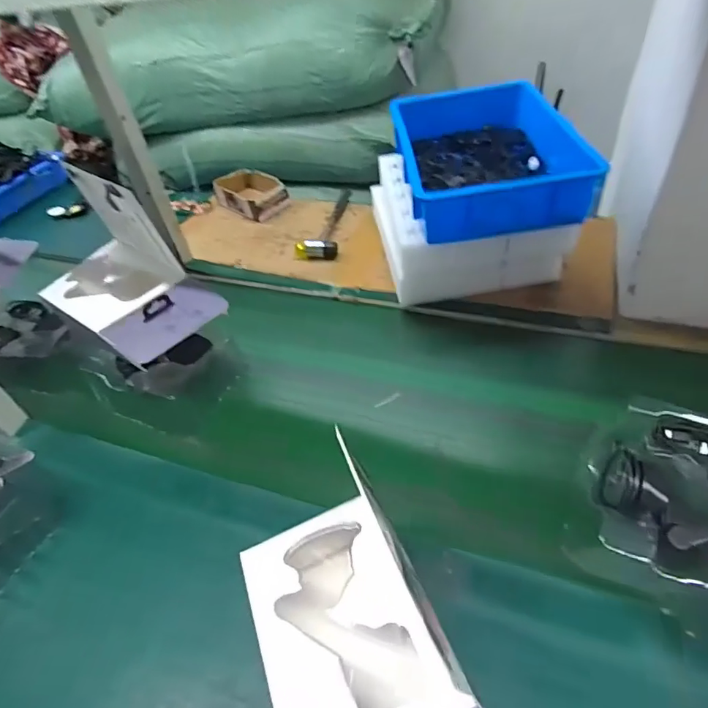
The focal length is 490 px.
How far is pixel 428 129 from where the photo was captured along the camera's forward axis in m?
1.07

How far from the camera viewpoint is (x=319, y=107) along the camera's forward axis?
168.1cm

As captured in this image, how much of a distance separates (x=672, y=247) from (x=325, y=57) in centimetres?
117.8

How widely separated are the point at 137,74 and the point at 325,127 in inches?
33.66

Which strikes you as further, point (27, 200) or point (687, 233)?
point (27, 200)

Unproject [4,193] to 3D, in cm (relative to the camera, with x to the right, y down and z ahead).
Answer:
(-98.1, -45.1, 136.8)

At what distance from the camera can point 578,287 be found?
1.04m

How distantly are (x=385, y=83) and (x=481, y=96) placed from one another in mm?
722

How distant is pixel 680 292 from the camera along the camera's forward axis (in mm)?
986

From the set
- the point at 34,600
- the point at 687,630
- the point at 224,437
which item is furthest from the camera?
the point at 224,437

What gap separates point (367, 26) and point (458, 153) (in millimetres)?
842

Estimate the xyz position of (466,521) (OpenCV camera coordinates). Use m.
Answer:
(0.181, 0.270, 0.786)

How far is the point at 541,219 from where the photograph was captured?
2.360ft

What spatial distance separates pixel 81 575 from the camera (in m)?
0.61

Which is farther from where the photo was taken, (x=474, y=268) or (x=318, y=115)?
(x=318, y=115)

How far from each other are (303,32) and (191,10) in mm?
438

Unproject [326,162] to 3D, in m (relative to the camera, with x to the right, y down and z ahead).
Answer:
(-0.113, -0.786, 2.000)

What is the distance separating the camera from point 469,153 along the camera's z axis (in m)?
0.94

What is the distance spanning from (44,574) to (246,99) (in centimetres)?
162.2

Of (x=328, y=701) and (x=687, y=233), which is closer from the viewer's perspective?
(x=328, y=701)

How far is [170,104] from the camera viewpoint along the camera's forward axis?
6.579ft

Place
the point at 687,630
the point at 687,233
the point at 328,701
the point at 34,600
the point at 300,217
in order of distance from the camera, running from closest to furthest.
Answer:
the point at 328,701 < the point at 687,630 < the point at 34,600 < the point at 687,233 < the point at 300,217

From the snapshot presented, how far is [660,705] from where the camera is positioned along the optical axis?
0.42m
